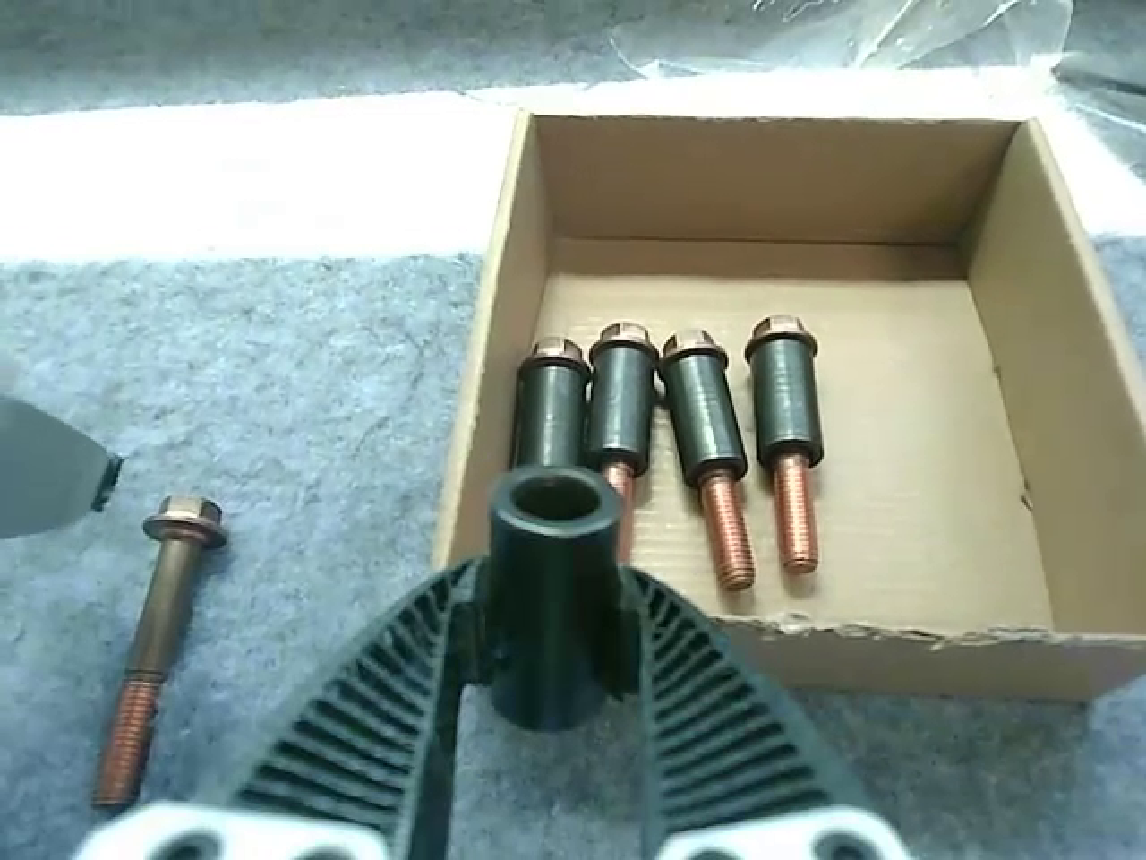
[request] Where along the depth axis is the black sleeve at (552, 540), counting from the camera? (in cm)
[reply] 10.4
[request] Can I get the width of the black sleeve at (552, 540)? (in cm)
[reply] 1.9
[request] What's the overall length of the black sleeve at (552, 540)? (in cm)
[reply] 3.8
